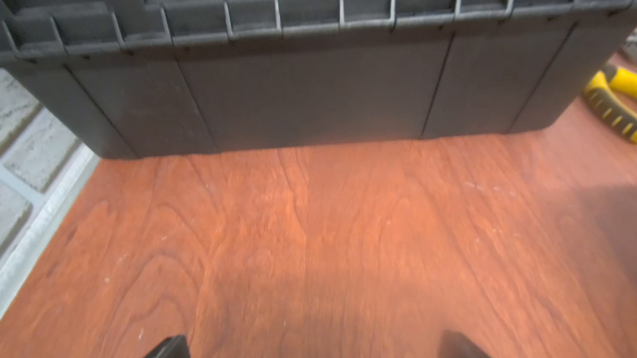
Input: The toolbox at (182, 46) — how far ahead of the fingertips along the approach axis?
Output: About 10 cm, forward only.
Input: how much sideways and how much vertical for the gripper to target the toolbox
Output: Slide 7 cm left and 9 cm up.
